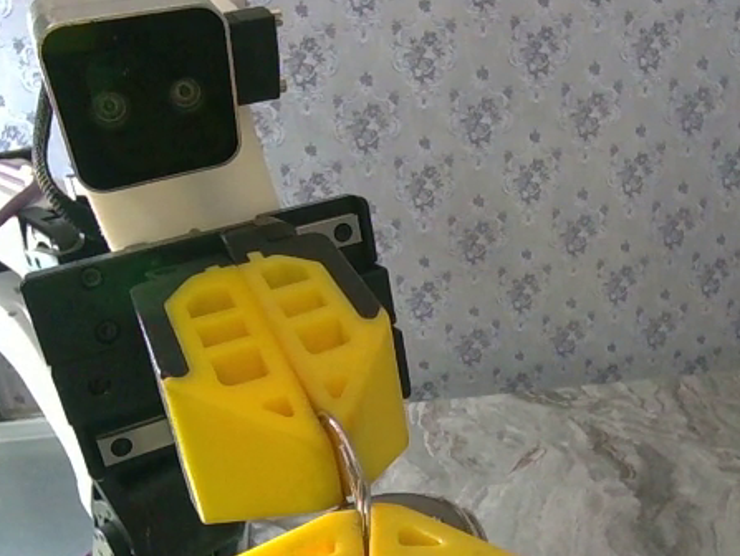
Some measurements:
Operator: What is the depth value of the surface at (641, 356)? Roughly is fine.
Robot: Around 80 centimetres.
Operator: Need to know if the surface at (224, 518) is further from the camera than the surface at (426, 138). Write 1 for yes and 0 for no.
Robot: 0
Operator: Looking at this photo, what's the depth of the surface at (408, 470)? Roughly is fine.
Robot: Around 60 centimetres.
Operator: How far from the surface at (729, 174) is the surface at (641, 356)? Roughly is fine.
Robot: Around 23 centimetres.
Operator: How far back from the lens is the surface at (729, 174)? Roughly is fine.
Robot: Around 72 centimetres.
